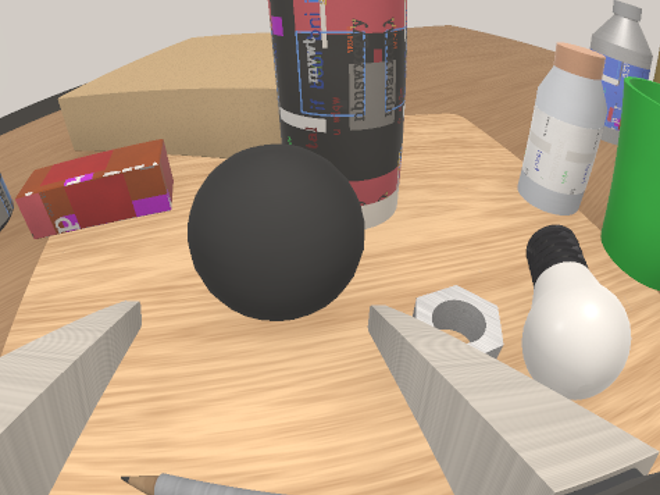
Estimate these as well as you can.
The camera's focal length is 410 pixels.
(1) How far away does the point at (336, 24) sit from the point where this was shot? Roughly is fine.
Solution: 15 centimetres
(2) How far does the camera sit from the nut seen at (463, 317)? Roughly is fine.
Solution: 15 centimetres
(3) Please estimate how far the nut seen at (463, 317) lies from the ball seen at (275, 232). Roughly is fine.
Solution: 8 centimetres
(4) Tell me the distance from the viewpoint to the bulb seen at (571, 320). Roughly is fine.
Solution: 11 centimetres
